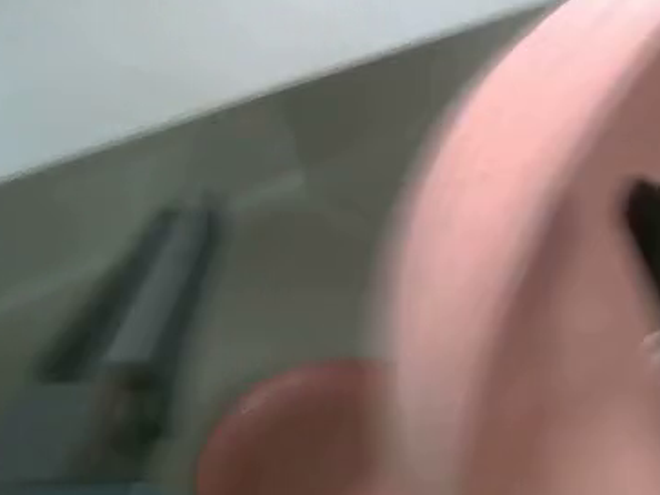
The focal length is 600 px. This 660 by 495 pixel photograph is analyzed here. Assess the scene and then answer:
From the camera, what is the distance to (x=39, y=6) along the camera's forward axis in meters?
0.133

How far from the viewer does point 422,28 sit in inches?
8.09

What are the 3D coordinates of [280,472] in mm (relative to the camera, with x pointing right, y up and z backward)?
(-30, -138, -370)

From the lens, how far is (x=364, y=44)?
19.3cm

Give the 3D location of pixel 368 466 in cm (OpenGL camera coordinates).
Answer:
(2.3, -13.5, -36.9)

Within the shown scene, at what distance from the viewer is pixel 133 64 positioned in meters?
0.152

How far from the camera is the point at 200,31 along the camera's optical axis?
0.158 m

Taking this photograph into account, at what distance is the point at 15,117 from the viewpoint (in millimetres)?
143

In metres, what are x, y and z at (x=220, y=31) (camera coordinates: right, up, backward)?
(-0.030, 0.059, -0.161)

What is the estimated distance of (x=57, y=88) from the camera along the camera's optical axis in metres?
0.145

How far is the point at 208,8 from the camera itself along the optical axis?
156mm

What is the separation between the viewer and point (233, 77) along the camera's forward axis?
17.2 cm
